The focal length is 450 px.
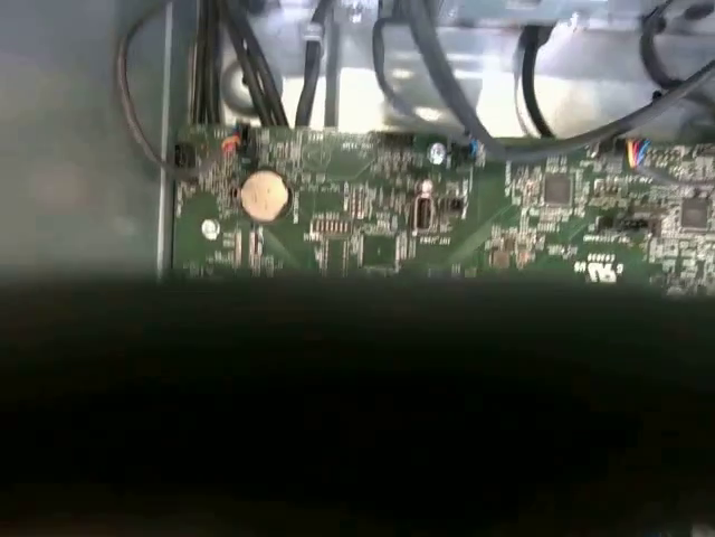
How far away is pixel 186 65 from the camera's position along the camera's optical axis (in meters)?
0.195

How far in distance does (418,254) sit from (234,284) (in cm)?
7.9

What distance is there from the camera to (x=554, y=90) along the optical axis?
0.196 m

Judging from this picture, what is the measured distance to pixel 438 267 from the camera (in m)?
0.187

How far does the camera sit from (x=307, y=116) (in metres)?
0.201

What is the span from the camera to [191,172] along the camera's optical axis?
17.4cm

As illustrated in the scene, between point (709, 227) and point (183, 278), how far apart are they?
223mm

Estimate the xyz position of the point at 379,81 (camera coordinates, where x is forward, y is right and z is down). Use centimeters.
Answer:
(19.9, 1.1, -8.7)

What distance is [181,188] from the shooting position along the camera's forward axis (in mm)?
189

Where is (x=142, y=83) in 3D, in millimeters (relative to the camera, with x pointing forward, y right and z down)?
(163, -79, -71)

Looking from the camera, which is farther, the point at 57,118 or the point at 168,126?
the point at 168,126

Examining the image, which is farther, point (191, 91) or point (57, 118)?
point (191, 91)

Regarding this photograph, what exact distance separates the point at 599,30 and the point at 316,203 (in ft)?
0.491

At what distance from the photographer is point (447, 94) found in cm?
13.8

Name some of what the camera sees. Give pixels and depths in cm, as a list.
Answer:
- coin battery (265, 196): 18.2 cm

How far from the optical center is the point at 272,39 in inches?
7.97

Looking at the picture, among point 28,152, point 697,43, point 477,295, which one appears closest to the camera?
point 28,152

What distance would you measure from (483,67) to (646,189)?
3.44 inches
